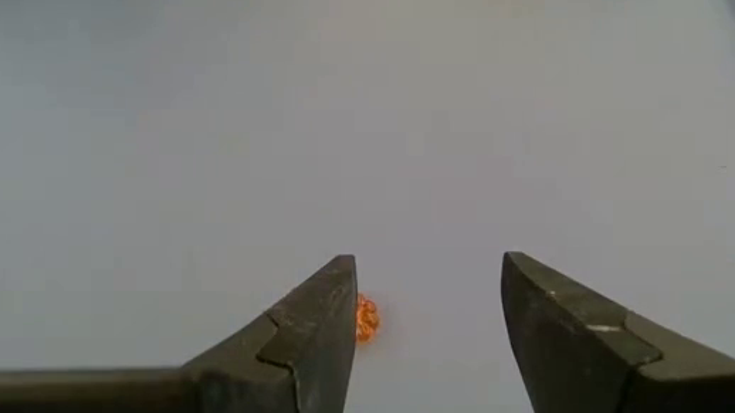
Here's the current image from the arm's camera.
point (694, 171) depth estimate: 11.5 inches
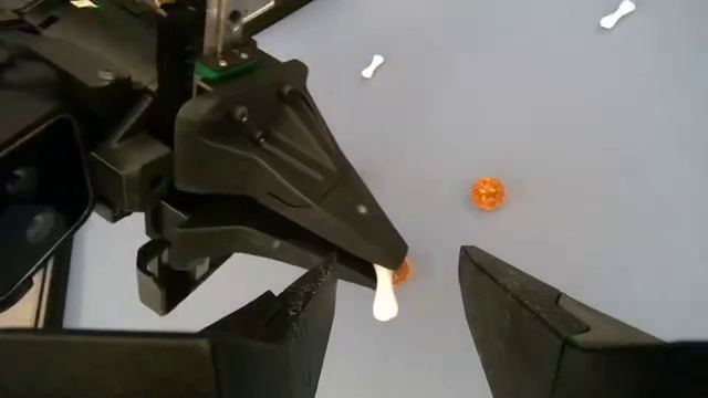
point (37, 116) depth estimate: 3.4 inches
